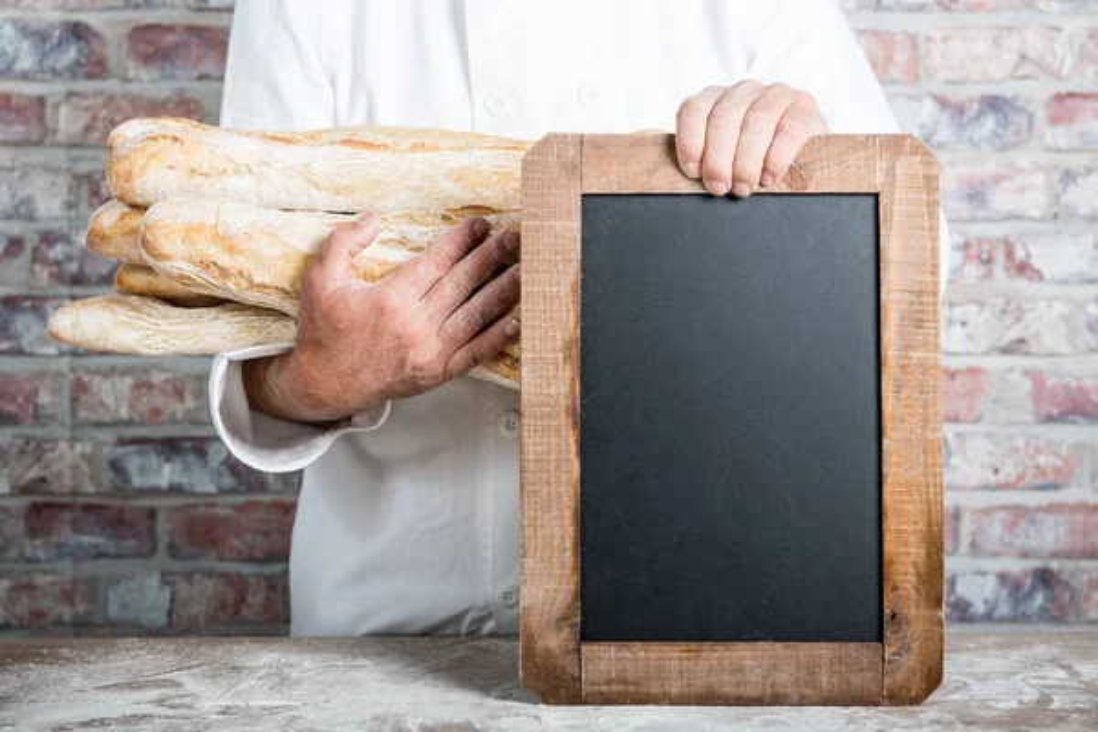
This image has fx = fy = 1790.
Query: I'm wondering whether the chalkboard at (729, 425) is less wide than 470 millimeters. (yes/no)
Result: yes
Query: For my lab report, what is the width of the wooden frame of chalkboard at (899, 441)? Reply in plain English.
Result: The wooden frame of chalkboard at (899, 441): about 238 millimeters.
Query: I need the width of the white sleeve cuff at (269, 430). Reply in plain English.
Result: My estimate is 116 millimeters.
